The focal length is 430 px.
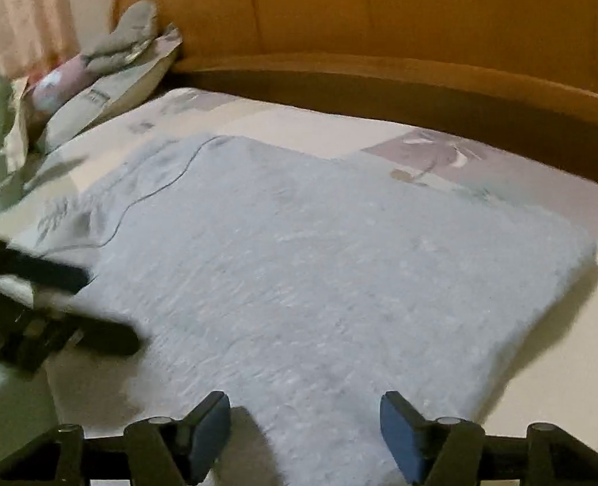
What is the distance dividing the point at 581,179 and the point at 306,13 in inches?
15.66

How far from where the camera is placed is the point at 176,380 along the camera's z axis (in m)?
0.17

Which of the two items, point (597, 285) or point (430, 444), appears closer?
point (430, 444)

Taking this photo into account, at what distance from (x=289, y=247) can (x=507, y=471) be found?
0.539ft

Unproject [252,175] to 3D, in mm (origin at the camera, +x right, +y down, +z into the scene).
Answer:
(-31, -46, 291)

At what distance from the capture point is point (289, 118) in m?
0.52

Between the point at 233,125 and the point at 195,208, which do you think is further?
the point at 233,125

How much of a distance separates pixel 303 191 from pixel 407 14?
260 mm

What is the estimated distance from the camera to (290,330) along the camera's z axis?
17.7cm

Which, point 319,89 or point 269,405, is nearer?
point 269,405

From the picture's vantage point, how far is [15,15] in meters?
1.70

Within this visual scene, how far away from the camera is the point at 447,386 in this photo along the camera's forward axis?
0.14 meters

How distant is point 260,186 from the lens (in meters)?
0.28

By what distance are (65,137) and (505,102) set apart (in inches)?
32.50

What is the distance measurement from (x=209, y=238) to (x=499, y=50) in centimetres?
29.0

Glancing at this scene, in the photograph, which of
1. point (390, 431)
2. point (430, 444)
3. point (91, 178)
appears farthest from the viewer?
point (91, 178)

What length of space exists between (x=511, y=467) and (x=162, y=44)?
3.409ft

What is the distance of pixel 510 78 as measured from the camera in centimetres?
31.1

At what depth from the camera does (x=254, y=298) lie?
197 millimetres

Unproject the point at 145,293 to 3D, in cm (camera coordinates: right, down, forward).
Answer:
(-8.1, 2.5, 21.5)

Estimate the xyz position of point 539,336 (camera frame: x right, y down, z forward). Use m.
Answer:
(0.113, 0.041, 0.176)

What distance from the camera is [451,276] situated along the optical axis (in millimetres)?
187

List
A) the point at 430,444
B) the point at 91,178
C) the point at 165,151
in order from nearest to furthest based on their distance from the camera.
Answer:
the point at 430,444, the point at 165,151, the point at 91,178
